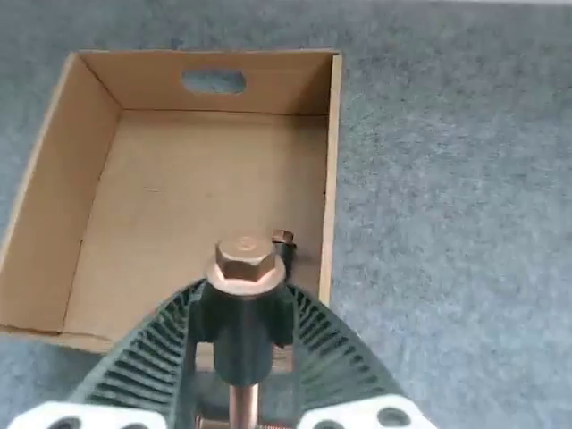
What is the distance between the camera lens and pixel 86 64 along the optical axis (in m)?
0.29

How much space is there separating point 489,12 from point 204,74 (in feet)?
0.80

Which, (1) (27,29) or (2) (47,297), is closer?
(2) (47,297)

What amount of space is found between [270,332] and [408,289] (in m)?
0.18

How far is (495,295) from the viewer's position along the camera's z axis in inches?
10.10

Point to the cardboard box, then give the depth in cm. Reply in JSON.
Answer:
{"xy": [332, 171], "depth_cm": 22.5}

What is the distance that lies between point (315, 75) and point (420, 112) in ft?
0.30

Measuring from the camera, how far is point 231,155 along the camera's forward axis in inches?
12.52

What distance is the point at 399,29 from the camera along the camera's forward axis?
34.7 cm

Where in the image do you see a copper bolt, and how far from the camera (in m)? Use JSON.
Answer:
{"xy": [246, 259], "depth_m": 0.103}

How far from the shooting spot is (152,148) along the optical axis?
1.079 ft

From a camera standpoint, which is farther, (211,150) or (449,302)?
(211,150)

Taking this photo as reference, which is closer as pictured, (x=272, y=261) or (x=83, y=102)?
(x=272, y=261)

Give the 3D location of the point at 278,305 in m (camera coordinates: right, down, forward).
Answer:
(0.000, 0.026, 0.109)

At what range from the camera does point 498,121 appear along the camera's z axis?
30.2 centimetres

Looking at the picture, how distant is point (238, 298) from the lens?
0.334 feet

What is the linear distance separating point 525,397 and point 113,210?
0.979 feet

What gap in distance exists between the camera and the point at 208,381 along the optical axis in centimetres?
26.1

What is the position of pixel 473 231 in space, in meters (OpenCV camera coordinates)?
(0.129, 0.016, 0.273)
